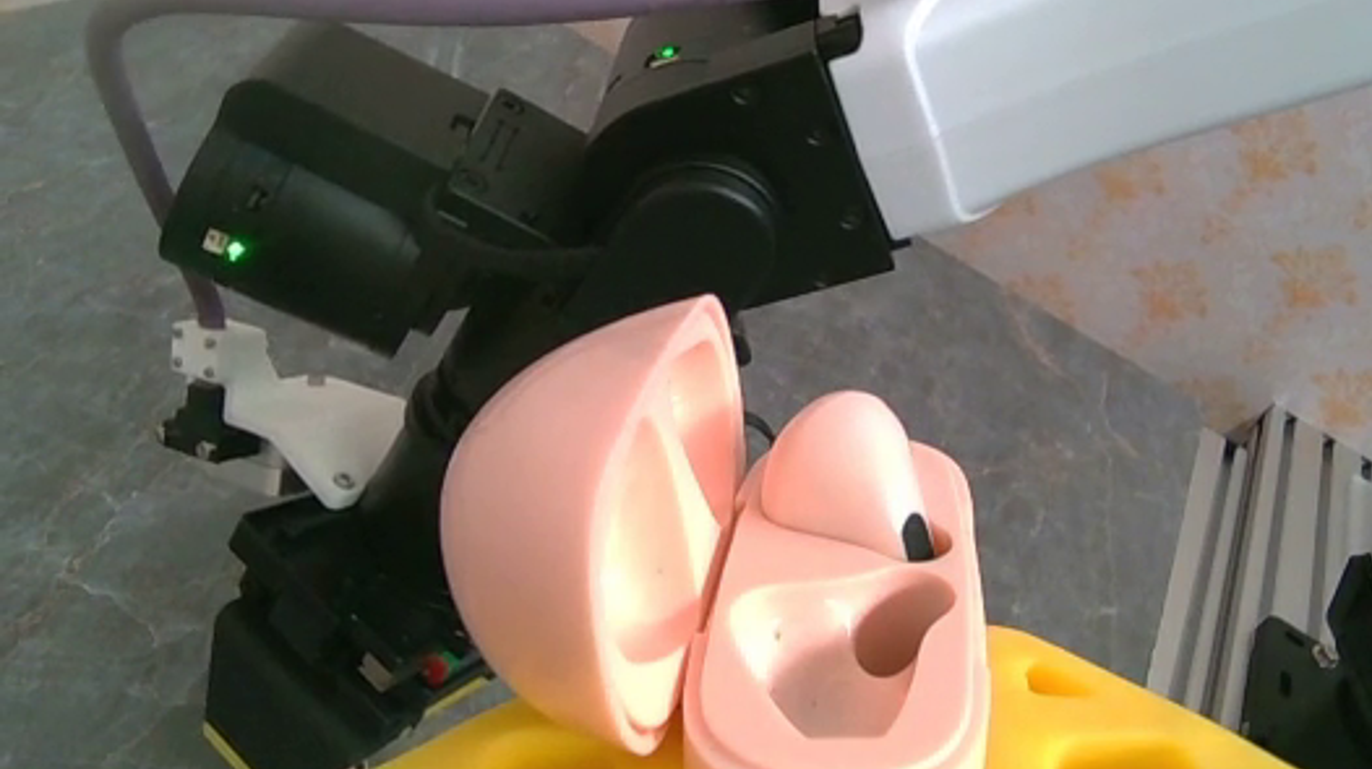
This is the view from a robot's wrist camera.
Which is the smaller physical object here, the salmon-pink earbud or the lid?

salmon-pink earbud

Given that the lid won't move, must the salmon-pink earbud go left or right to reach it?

left

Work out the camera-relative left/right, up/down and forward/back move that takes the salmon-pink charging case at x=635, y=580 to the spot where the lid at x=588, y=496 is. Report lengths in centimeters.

left: 0.1, up: 0.7, back: 0.9

